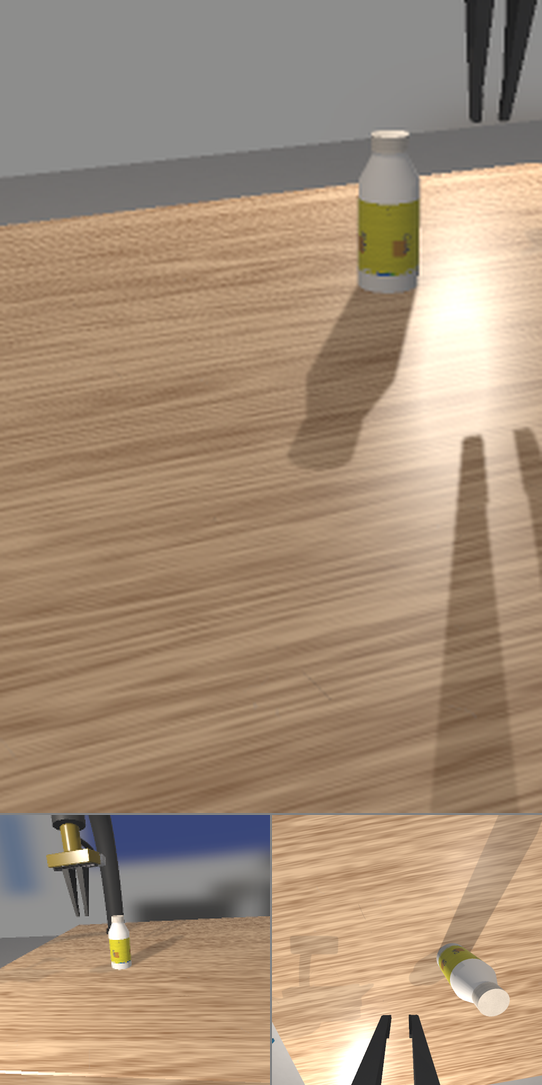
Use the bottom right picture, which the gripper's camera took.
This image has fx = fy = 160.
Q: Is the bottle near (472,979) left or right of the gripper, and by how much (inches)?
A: Right: 3 inches.
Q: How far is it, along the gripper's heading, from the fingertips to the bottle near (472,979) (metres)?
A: 0.03 metres.
